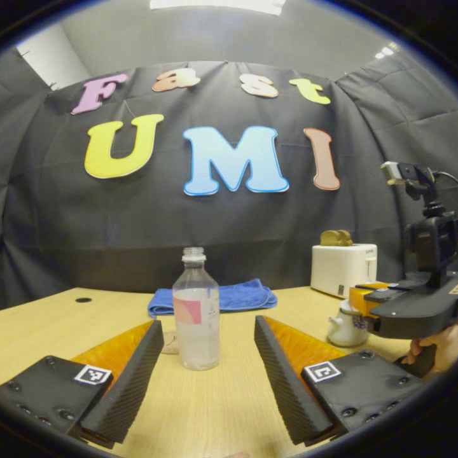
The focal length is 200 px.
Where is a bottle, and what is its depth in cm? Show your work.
Location: (194, 291)
Edges: (174, 309), (219, 308)
Apparent size = sqrt((219 - 174)^2 + (309 - 308)^2) = 45 px
Actual size: about 5.9 cm
Distance = focal length * actual size / apparent size = 200 * 5.9 / 45 = 26.2 cm
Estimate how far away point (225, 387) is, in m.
0.194
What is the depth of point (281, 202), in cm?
68.0
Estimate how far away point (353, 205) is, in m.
0.683
